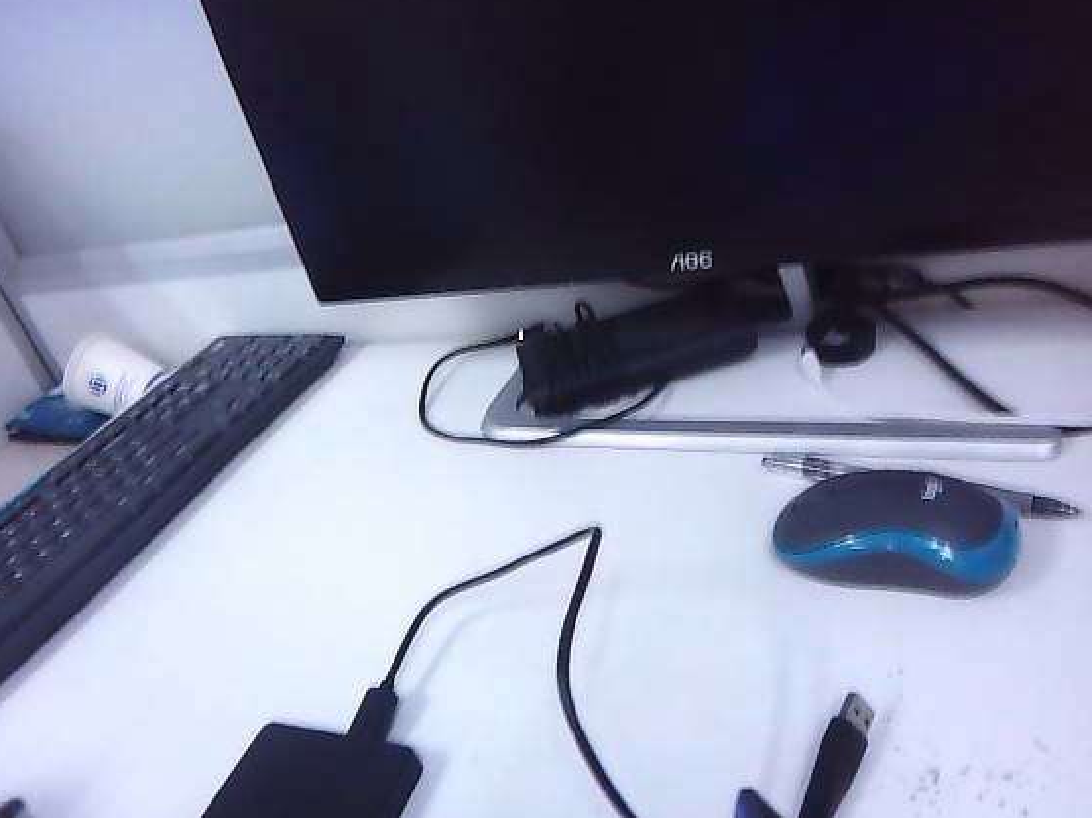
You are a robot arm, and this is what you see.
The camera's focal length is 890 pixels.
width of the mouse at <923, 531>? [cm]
5.2 cm
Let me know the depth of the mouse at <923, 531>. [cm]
36.4 cm
